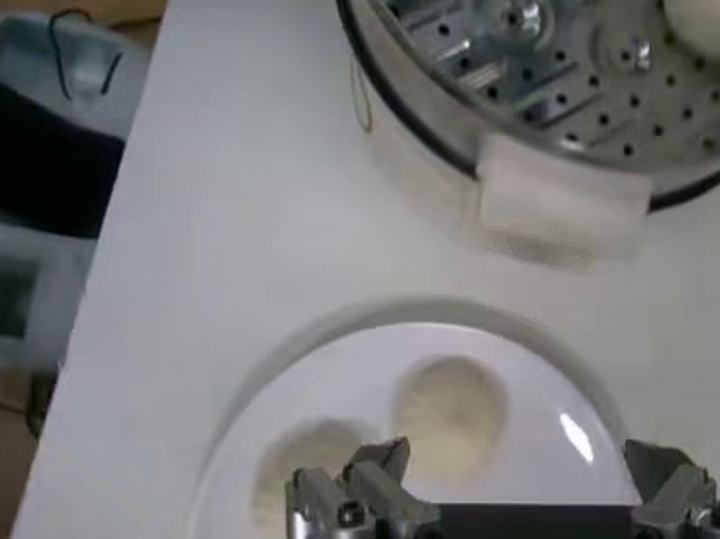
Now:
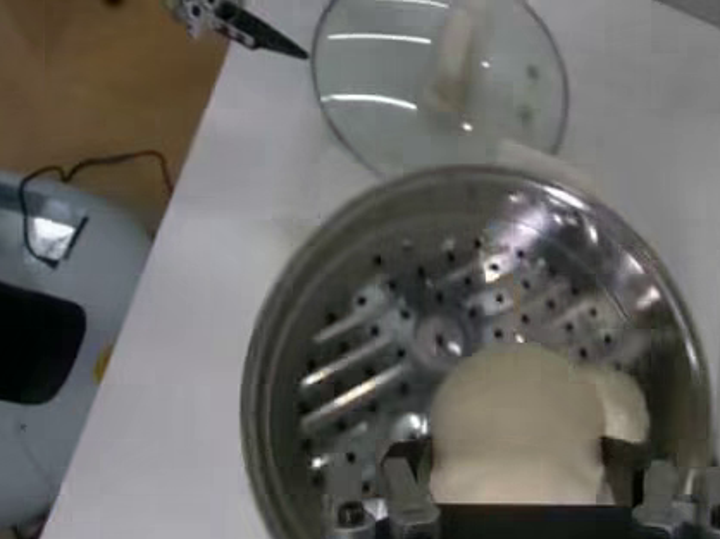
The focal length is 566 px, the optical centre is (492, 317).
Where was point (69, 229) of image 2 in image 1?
[104, 65]
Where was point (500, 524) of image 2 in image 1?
on the gripper
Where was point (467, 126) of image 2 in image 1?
out of view
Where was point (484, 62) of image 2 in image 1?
out of view
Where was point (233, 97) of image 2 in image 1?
out of view
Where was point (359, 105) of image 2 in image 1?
out of view
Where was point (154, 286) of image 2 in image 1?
out of view
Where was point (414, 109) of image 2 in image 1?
out of view
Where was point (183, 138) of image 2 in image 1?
out of view
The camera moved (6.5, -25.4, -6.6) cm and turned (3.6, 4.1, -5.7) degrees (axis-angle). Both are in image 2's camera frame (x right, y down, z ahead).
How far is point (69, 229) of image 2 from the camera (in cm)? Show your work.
Same point in image 1: (104, 65)
Lens distortion: small
Without the rotation = (104, 65) rotated by (-3.6, -4.1, 5.7) degrees = (80, 55)
Shift in y = 55 - 229 = -174 px
Pixels from centre = 55 - 317 = -262 px
Depth = (focal length * move down - pixels from centre * move ahead) / shift = (566 * (-25.4) - (-262) * (-6.6)) / (-174) = (-14376.4 - 1729.2) / (-174) = -16105.6 / (-174) = 92.6 cm
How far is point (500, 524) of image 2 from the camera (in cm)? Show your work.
Same point in image 1: it moves with the camera, so can't triangulate
Depth by eye: about 15.6 cm
